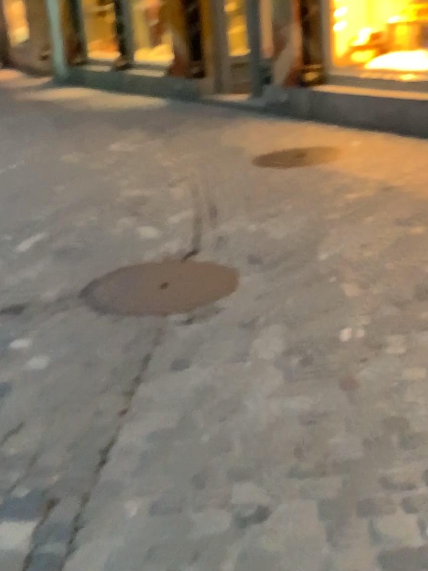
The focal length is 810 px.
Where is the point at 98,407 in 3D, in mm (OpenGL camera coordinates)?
(-377, -395, -2706)

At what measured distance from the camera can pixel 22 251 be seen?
4359 mm

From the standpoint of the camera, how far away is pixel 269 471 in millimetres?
2248

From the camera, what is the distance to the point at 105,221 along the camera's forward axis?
481 cm

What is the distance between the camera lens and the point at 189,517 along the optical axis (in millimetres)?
2103

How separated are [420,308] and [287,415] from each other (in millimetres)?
933

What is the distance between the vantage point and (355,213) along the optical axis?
450cm

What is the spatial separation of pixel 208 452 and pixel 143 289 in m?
1.47

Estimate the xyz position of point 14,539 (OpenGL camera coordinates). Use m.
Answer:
(-0.49, -0.63, -2.09)

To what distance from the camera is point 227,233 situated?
4457mm

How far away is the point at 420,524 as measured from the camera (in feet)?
6.40

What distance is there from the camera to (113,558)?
1985 millimetres

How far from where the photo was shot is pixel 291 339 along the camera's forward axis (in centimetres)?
307

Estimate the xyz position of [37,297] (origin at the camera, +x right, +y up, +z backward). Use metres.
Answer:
(-0.80, -0.05, -3.72)
